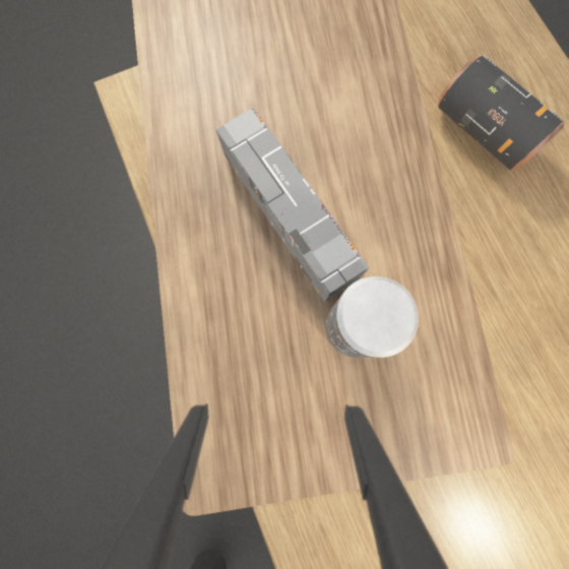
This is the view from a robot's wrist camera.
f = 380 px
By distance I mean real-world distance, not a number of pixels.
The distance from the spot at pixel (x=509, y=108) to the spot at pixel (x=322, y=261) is 0.26 m.
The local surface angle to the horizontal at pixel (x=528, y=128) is 28°.
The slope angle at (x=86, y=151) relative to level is 0°.
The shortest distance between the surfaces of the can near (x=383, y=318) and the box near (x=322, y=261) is 0.01 m.
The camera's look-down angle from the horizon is 79°.
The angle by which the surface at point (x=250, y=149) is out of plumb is 90°.
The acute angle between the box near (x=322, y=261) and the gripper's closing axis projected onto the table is 56°.
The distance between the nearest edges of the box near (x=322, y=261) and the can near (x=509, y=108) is 0.19 m.
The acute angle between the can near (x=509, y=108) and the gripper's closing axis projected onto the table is 47°.
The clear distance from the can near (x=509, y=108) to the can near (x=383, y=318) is 0.22 m.
